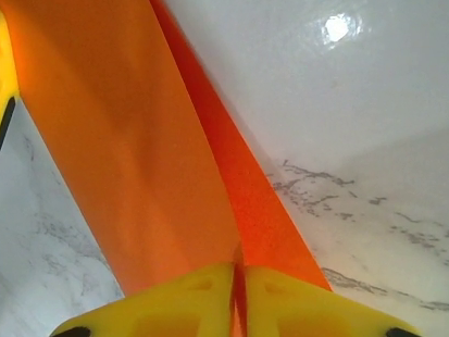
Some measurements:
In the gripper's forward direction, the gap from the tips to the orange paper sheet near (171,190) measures 2 cm.
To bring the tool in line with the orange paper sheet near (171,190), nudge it left.
